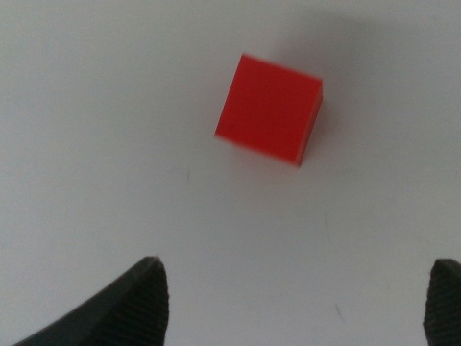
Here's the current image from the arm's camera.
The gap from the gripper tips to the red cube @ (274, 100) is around 154 millimetres.
